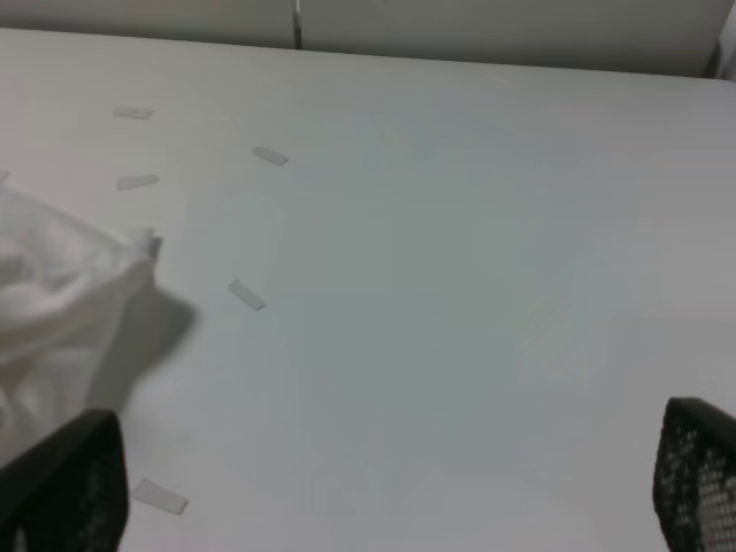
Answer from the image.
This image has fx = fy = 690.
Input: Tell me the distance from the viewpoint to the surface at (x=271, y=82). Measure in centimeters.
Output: 58.6
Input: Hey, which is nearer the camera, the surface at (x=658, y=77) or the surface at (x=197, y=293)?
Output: surface at (x=197, y=293)
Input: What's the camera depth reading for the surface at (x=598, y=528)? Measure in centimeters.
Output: 31.4
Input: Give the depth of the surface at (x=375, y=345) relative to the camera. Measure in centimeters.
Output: 38.2
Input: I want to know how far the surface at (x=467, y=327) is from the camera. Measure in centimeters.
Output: 39.9
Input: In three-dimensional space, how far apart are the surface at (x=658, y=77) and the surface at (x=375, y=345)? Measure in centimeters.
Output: 41.9
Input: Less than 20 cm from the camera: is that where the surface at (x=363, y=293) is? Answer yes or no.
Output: no
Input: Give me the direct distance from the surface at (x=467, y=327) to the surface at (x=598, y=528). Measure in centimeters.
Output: 12.8
